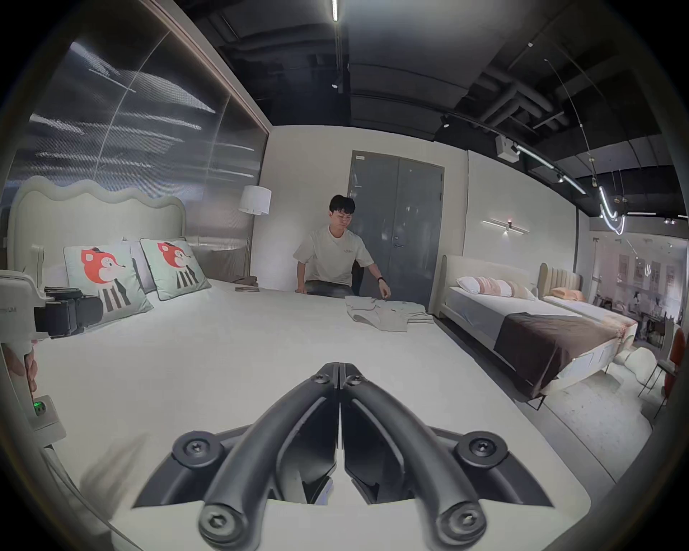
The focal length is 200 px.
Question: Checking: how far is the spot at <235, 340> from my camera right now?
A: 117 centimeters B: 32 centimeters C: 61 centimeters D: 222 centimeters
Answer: C

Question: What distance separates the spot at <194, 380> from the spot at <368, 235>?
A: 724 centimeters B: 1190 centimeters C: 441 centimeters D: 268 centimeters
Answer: D

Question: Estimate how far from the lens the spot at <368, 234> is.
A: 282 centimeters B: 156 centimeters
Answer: A

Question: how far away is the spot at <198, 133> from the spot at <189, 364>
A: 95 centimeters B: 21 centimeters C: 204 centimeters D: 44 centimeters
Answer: C

